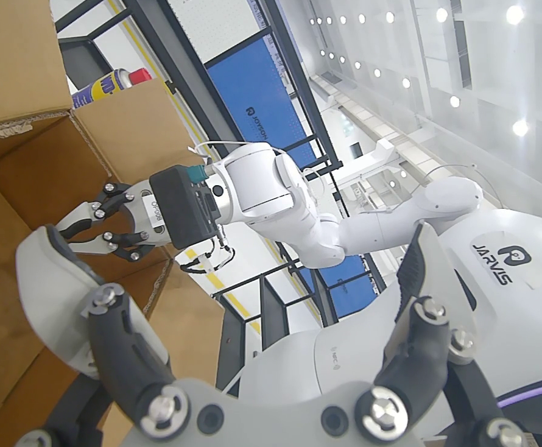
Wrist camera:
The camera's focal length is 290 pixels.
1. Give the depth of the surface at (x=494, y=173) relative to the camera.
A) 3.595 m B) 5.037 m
B)
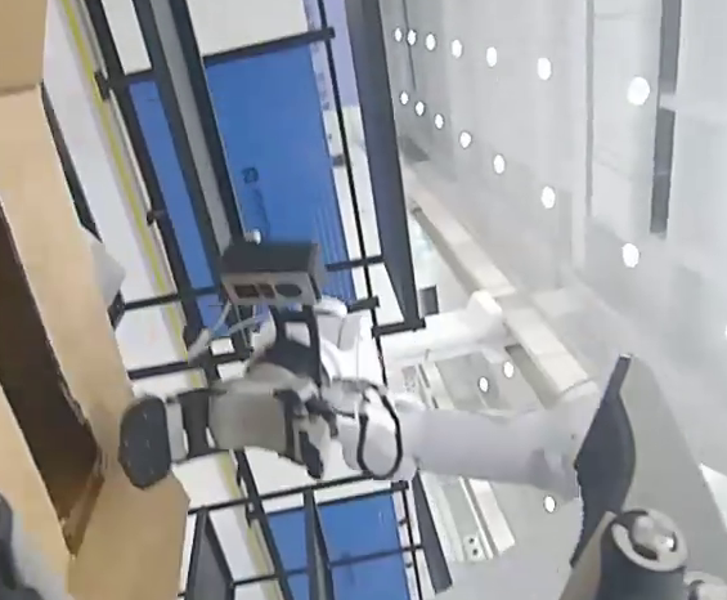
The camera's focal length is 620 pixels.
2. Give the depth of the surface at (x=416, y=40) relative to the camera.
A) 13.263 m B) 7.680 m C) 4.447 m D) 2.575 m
B)
